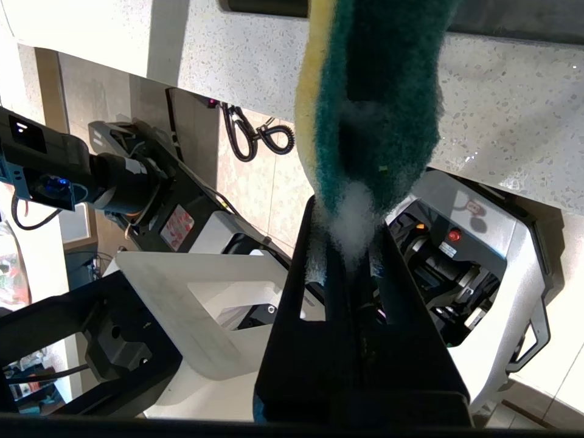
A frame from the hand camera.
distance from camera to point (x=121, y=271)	301 mm
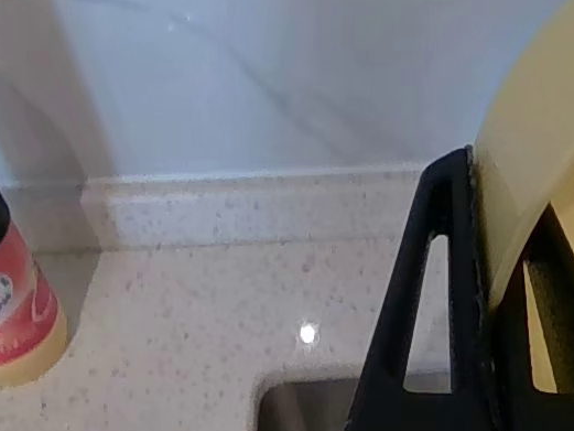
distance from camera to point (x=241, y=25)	360 mm
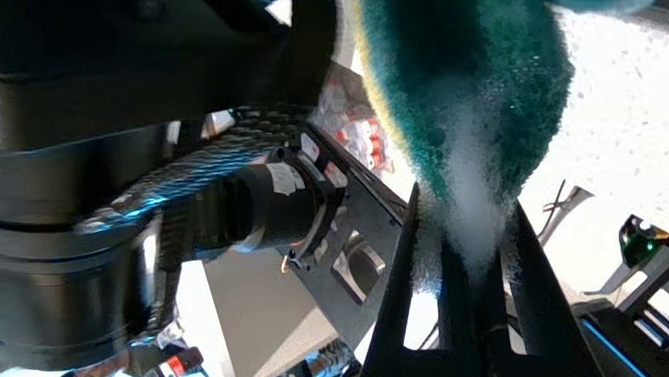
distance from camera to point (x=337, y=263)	568 mm
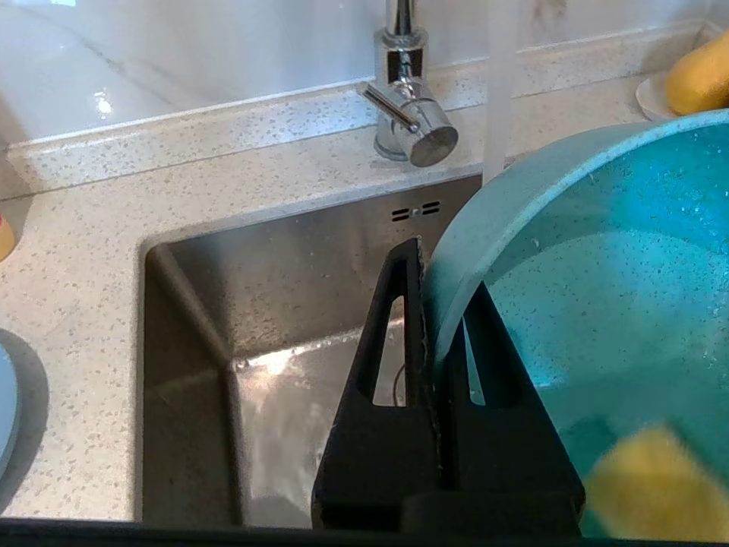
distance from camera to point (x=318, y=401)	554 mm
